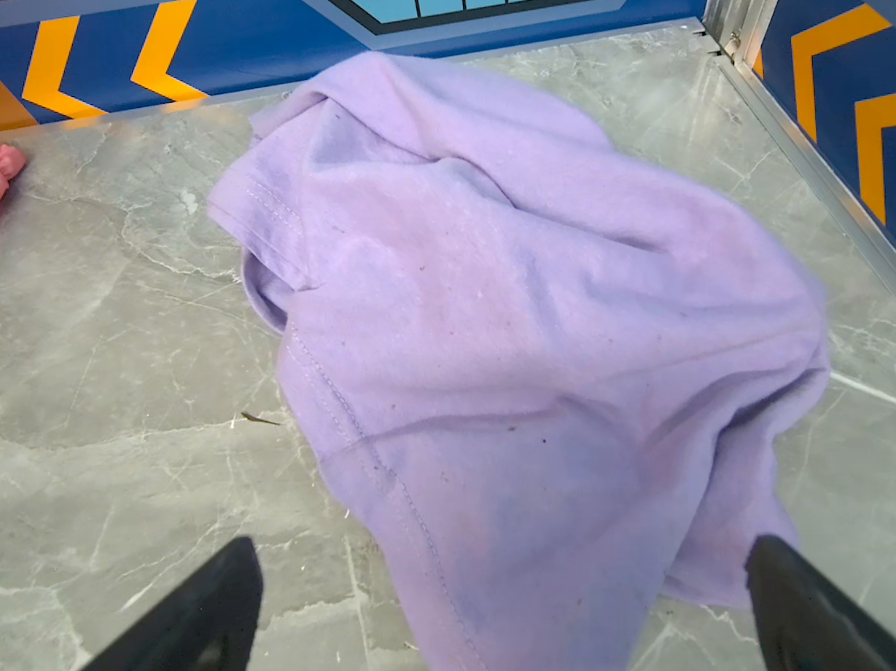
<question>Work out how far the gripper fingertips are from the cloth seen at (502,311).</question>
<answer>around 0.103 m</answer>
